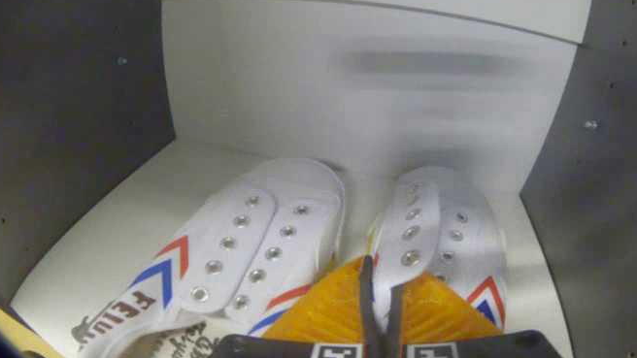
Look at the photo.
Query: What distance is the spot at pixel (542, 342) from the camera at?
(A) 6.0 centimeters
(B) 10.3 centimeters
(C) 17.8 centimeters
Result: A
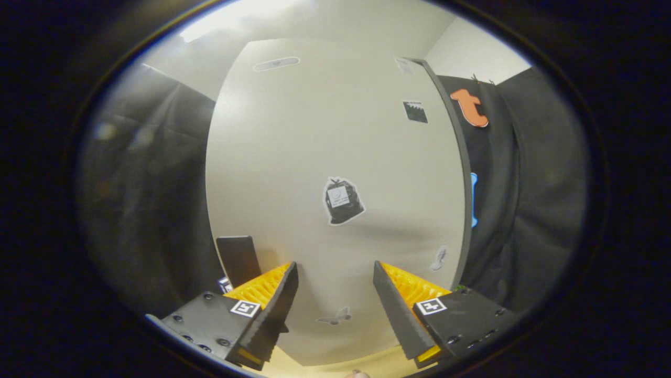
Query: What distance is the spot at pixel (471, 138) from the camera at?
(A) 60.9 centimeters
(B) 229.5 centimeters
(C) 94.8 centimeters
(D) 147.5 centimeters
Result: A
